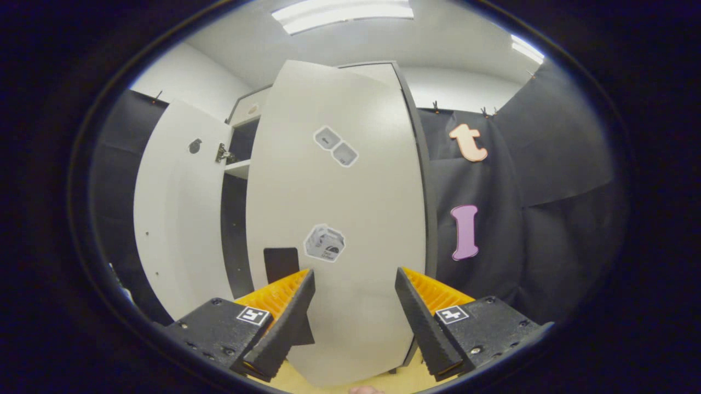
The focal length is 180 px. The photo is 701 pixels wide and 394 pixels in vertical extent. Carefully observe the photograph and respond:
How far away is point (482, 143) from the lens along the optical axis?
2.454 feet

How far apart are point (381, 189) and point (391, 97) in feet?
0.765

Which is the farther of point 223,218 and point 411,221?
point 223,218

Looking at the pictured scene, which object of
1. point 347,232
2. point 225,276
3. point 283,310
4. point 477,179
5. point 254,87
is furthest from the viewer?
point 254,87

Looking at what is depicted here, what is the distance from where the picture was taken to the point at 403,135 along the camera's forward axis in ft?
0.937

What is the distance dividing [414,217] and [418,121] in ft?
0.709

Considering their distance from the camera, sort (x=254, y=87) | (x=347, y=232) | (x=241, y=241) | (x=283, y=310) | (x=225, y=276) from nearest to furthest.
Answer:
1. (x=283, y=310)
2. (x=347, y=232)
3. (x=225, y=276)
4. (x=241, y=241)
5. (x=254, y=87)

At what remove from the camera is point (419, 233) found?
0.264m

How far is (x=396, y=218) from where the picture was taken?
26.2 cm

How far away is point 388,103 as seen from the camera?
29.5 centimetres

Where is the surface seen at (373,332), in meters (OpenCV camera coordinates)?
(0.039, 0.266, 0.226)

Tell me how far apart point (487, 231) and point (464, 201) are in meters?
0.225

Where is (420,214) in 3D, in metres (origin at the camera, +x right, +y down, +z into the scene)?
(0.113, 0.024, 0.269)

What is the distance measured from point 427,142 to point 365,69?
0.621m

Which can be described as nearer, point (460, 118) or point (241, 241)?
point (241, 241)

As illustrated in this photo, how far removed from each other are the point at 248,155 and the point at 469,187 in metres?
0.971

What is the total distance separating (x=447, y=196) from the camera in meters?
0.747

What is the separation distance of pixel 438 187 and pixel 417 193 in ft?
1.897

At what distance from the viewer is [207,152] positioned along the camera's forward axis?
32.6 centimetres

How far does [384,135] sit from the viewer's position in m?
0.279

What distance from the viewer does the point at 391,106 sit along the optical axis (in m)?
0.294

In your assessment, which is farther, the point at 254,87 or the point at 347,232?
the point at 254,87

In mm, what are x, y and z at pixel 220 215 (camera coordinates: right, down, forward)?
(-358, 45, 382)
